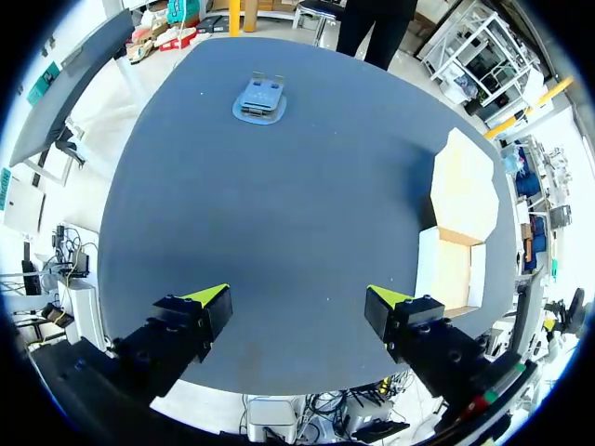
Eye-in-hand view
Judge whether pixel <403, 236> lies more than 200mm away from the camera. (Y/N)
Y.
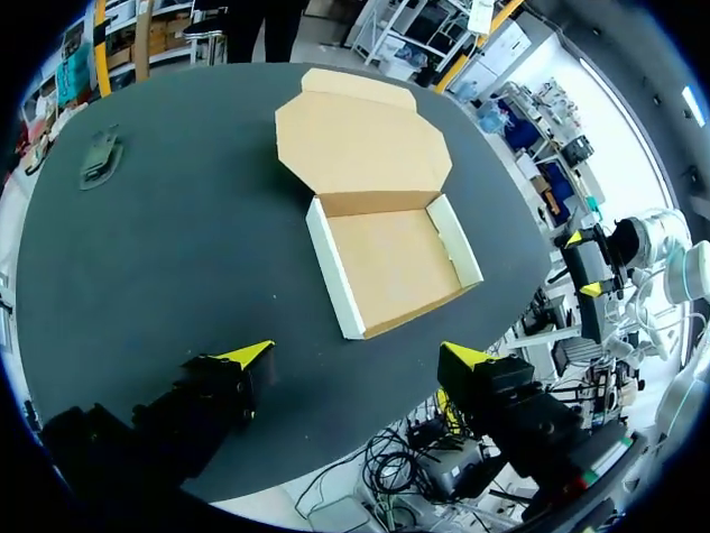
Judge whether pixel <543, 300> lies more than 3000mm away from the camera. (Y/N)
N.
